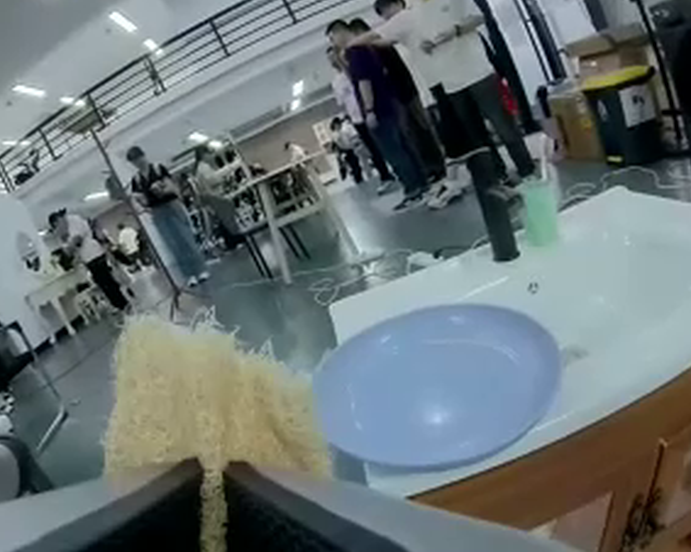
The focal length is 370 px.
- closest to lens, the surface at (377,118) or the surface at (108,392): surface at (108,392)
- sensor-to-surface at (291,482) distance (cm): 9
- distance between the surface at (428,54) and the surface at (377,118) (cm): 73
